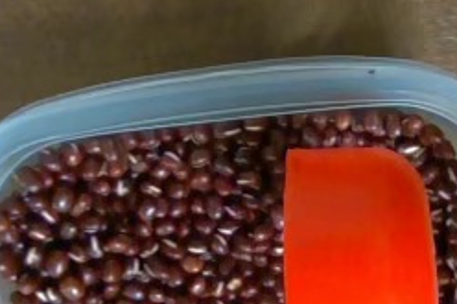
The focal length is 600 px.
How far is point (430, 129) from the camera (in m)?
0.182
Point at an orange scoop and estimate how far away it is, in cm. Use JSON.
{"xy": [362, 262], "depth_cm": 10.8}
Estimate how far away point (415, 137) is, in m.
0.187
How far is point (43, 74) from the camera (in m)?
0.217
